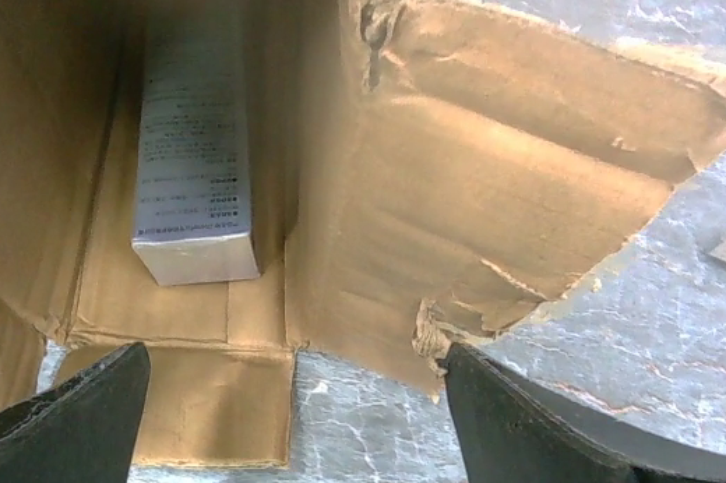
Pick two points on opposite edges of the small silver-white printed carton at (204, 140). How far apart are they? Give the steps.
True span ≈ 4.3 cm
Opposite edges: (139, 145), (248, 138)
Apparent span = √((248 - 139)² + (145 - 138)²) = 109 px
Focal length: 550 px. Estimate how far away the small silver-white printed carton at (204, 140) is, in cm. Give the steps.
Distance = focal length × true span / apparent span = 550 × 4.3 / 109 = 21.7 cm
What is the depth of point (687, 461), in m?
0.071
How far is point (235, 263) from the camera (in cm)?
21.9
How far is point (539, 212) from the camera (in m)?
0.098
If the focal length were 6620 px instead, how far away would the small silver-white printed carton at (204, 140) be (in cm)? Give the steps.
Distance = focal length × true span / apparent span = 6620 × 4.3 / 109 = 261.2 cm
